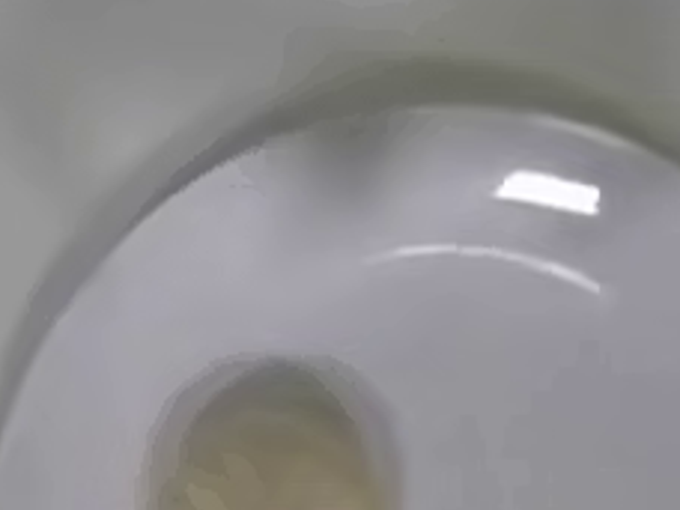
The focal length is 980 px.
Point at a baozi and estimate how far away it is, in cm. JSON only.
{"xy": [272, 478], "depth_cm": 33.5}
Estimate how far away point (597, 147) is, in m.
0.320
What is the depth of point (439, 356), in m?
0.340
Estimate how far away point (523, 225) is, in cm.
33.2
